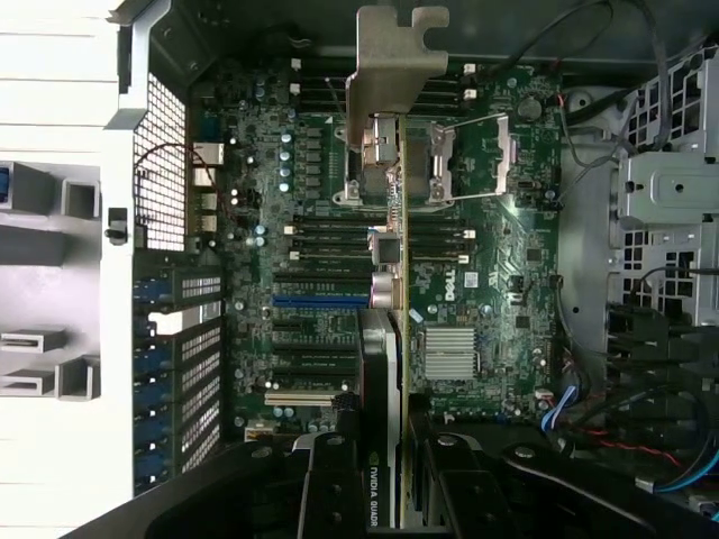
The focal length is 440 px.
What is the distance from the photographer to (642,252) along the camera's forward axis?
36.5 cm

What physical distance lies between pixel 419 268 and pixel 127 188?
0.23 metres

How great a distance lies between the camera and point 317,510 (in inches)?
2.98

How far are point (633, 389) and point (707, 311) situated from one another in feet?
0.24

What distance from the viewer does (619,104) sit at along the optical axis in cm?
39.4

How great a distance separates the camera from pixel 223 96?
0.37 meters

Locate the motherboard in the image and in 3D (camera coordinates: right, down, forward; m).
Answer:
[483, 280], at (0.108, 0.004, 0.380)

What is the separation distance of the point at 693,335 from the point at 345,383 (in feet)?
0.85

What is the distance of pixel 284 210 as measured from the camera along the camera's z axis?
1.233ft

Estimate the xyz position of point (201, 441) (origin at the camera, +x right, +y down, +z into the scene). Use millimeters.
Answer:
(-115, 122, 321)

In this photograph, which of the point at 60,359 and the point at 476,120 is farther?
the point at 60,359

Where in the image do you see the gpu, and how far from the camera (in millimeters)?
(384, 337), 138 millimeters

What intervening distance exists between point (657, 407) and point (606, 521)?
28.3 centimetres

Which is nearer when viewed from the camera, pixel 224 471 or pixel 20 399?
pixel 224 471

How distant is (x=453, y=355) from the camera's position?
37.7 cm

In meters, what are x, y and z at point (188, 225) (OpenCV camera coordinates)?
(-0.131, -0.039, 0.341)

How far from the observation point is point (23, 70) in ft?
1.28

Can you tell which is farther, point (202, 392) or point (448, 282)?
point (448, 282)

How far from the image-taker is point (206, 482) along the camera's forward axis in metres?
0.09
